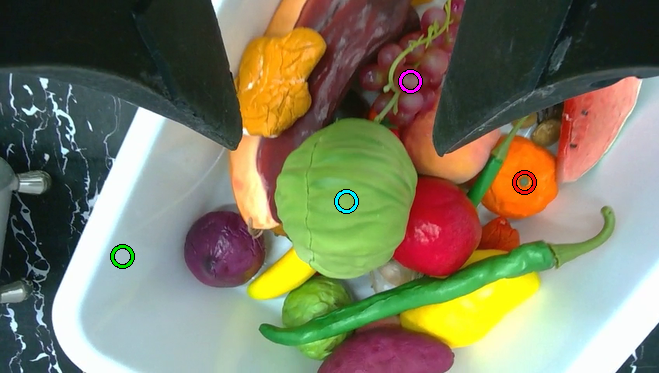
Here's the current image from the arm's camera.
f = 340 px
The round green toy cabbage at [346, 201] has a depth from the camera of 17.0 cm.
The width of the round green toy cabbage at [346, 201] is 8.4 cm.
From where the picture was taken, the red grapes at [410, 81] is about 22.3 cm away.
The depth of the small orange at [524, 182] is 26.6 cm.
